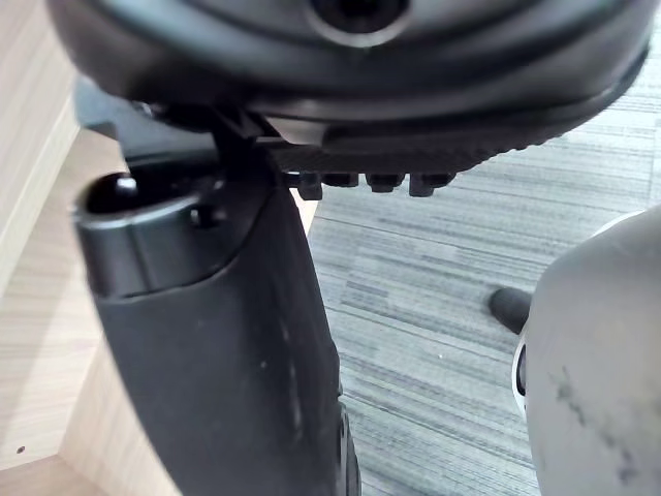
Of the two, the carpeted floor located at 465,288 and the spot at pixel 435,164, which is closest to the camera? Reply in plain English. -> It's the spot at pixel 435,164.
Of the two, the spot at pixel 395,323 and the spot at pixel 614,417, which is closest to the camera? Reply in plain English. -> It's the spot at pixel 614,417.
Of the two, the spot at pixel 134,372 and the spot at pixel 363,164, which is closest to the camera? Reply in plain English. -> It's the spot at pixel 134,372.
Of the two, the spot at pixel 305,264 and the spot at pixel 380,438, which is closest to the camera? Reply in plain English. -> It's the spot at pixel 305,264.
